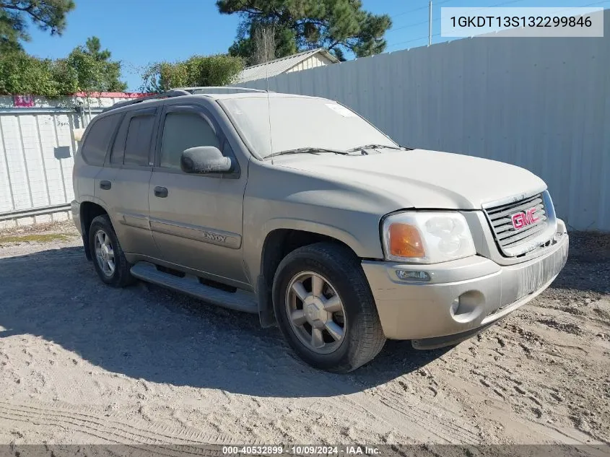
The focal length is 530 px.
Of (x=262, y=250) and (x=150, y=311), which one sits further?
(x=150, y=311)

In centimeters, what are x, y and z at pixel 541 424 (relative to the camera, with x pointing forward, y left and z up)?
(294, -130, -108)

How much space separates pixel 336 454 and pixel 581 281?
11.6 feet

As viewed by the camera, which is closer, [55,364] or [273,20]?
[55,364]

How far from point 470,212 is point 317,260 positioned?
97 cm

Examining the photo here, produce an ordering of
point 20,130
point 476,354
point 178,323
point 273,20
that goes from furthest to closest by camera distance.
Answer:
1. point 273,20
2. point 20,130
3. point 178,323
4. point 476,354

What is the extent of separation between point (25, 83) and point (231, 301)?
10.1 m

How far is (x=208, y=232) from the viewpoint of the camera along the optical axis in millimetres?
4207

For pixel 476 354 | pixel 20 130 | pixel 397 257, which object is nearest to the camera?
pixel 397 257

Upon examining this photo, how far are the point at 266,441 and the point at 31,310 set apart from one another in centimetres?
339

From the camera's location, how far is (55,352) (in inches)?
165

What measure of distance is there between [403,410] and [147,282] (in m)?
3.63

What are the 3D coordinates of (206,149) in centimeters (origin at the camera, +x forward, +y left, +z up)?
(388, 72, 57)

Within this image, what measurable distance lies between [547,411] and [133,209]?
12.5ft

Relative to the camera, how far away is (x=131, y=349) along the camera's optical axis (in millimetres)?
4188

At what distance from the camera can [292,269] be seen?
3.58m

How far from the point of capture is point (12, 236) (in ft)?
31.1

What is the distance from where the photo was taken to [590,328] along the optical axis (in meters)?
4.12

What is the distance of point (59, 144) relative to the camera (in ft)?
34.9

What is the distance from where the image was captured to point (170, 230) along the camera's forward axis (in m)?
4.61

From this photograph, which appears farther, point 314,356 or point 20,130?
point 20,130

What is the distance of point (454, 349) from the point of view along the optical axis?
12.8ft

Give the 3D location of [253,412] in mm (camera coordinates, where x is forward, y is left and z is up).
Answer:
(3186, 311, -1101)
